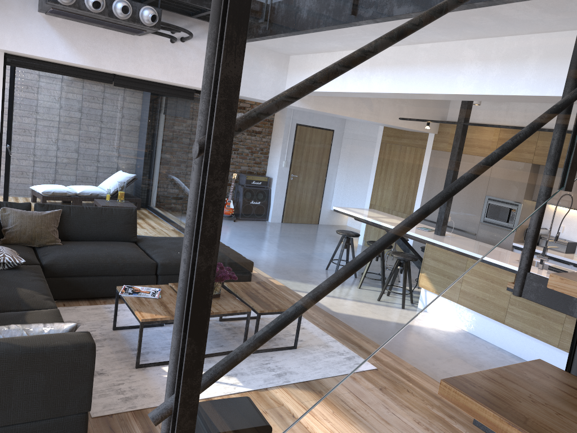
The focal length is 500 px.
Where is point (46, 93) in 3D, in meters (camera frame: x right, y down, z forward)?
(-2.96, -1.59, 6.12)

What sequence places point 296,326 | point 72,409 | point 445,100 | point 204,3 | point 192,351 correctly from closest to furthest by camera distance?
point 192,351
point 296,326
point 445,100
point 72,409
point 204,3

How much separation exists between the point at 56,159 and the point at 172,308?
3.77 metres

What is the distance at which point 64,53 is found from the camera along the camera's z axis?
5099 millimetres

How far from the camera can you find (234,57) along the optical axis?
59 cm

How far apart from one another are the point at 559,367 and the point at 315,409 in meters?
2.93

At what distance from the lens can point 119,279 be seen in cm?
443

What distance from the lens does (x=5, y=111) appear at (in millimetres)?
8019

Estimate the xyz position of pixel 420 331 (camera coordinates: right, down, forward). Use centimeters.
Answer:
(144, 117, 546)

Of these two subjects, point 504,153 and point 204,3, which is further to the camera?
point 204,3

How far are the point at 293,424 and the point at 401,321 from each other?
250 millimetres

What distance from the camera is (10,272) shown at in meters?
3.65

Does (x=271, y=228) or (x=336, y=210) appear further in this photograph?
(x=336, y=210)

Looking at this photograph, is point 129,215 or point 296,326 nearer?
point 296,326

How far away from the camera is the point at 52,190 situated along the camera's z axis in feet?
20.9

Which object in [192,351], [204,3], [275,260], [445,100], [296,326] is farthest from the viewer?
[204,3]

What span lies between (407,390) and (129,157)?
463 centimetres

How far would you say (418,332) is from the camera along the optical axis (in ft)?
17.7

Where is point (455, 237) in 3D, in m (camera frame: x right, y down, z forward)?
(0.30, 0.02, 0.89)

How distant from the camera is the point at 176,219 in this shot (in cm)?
685

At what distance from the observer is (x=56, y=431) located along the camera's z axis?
7.67 ft

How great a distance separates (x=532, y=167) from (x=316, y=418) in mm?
2487

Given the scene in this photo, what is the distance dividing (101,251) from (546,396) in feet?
14.0
